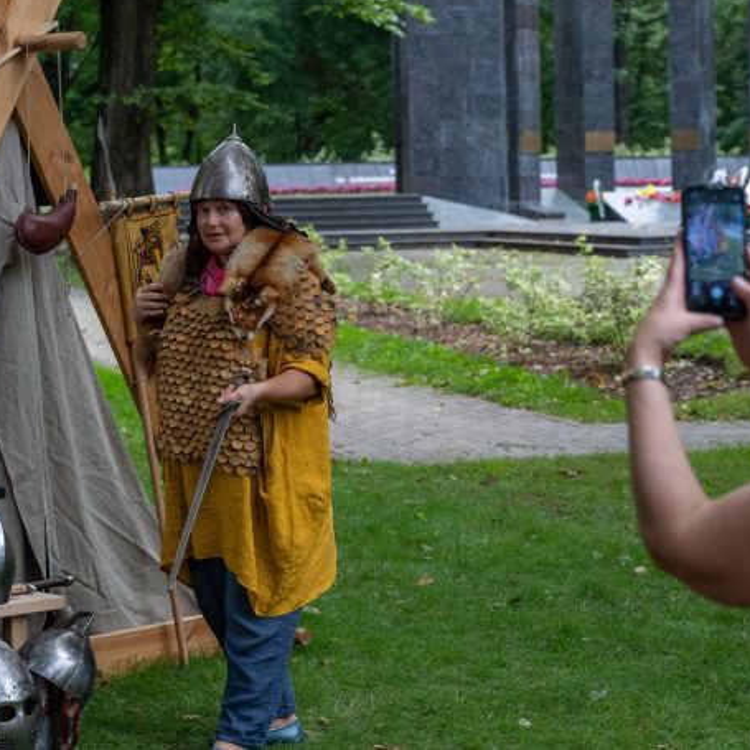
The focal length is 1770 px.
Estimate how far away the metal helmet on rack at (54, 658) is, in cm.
527.7
